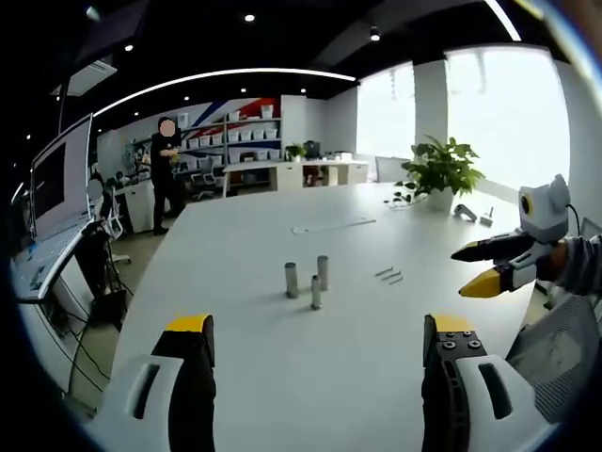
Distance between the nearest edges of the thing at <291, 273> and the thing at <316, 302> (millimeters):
30
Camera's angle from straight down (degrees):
68
